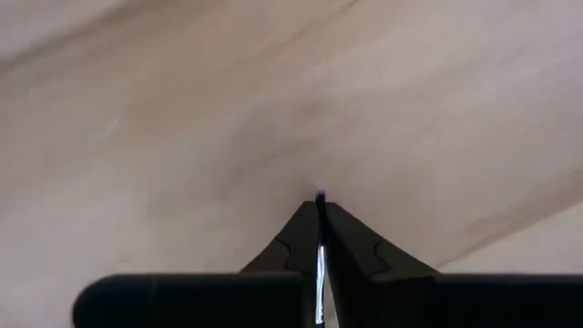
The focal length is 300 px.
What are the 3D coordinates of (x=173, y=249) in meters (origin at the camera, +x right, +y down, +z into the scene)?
(-0.046, 0.031, 0.112)

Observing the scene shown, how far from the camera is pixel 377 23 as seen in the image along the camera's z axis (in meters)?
0.106

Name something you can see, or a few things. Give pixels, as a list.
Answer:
- shaft (320,246)

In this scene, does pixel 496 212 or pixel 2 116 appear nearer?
pixel 2 116

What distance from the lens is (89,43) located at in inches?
3.89

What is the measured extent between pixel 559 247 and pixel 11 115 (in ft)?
0.720

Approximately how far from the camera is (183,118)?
105 millimetres

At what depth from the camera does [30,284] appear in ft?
0.359

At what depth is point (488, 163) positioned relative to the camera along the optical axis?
0.117 meters

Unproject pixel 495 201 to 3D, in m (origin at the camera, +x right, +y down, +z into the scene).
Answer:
(0.083, 0.014, 0.120)

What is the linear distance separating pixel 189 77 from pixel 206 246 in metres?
0.063

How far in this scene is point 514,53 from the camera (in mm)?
111

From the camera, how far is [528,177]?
120 mm

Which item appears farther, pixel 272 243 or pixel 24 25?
pixel 24 25

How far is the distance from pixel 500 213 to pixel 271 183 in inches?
3.75

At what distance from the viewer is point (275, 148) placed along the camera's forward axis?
4.30 inches

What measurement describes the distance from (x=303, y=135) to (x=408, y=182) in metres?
0.046

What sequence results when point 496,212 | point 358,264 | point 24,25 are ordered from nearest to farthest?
point 358,264, point 24,25, point 496,212
